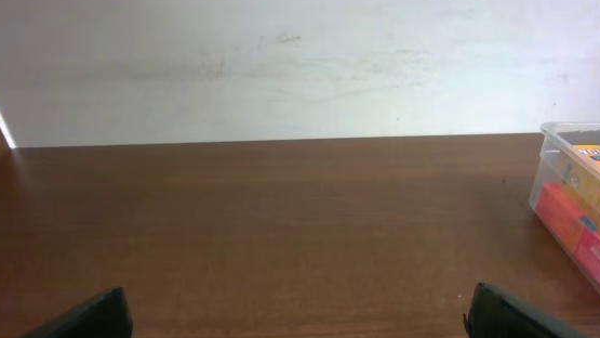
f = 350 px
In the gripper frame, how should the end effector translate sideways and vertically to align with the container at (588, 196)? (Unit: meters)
The alignment correction needed for the container at (588, 196) in the tool frame is 0.268 meters right and 0.085 meters down.
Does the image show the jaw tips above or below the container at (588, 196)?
In the image, the jaw tips are below the container at (588, 196).
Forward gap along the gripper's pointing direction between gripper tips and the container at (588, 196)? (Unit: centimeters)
The forward distance from the fingertips along the approach axis to the container at (588, 196) is 21.5 centimeters.
